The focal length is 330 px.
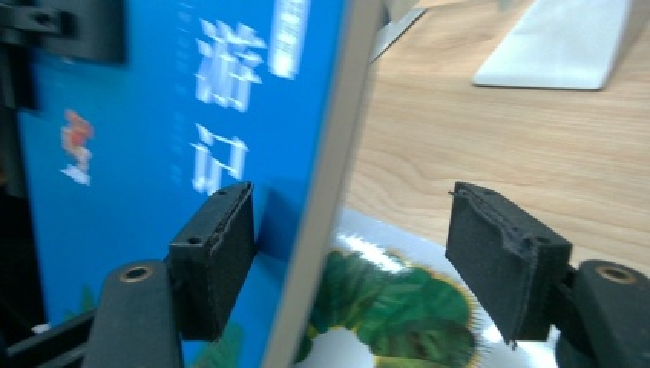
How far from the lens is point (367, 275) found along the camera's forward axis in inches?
6.70

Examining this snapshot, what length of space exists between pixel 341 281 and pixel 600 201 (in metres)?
0.13

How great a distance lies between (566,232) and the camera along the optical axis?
0.15 m

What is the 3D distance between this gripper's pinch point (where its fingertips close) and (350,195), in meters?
0.13

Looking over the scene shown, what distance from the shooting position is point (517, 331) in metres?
0.07

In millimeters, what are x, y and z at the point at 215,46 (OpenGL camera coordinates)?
(-35, 44, -108)

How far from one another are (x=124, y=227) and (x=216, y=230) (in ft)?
0.36

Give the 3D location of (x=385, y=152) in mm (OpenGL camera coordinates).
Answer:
(46, 23, -251)

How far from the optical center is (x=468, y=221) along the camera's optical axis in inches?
3.31

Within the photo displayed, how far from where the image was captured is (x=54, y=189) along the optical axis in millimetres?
177

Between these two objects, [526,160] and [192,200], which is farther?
[526,160]

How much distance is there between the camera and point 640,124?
16.7 cm

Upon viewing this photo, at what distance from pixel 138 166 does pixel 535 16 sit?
311mm

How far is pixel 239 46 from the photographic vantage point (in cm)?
10.3

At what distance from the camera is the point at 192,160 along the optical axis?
12.1 centimetres

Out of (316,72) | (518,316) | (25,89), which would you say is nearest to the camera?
(518,316)

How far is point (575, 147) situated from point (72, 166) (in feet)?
0.84

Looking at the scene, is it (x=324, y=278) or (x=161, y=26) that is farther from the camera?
(x=324, y=278)

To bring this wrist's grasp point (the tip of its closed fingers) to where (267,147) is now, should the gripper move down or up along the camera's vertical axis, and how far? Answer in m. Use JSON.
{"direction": "up", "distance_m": 0.018}

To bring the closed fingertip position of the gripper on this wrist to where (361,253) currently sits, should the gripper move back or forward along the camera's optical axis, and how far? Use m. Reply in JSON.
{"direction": "forward", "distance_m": 0.068}

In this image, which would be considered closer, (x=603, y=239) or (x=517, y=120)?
(x=603, y=239)

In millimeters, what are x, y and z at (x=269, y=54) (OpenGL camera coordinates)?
(-16, 38, -99)

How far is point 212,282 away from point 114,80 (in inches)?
4.25

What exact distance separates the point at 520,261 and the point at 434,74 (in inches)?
10.06

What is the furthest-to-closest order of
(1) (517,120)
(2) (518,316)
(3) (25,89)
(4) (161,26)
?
(1) (517,120)
(3) (25,89)
(4) (161,26)
(2) (518,316)

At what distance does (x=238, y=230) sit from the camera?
0.263 feet

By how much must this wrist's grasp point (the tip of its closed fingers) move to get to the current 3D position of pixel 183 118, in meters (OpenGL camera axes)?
(-0.059, 0.030, -0.006)
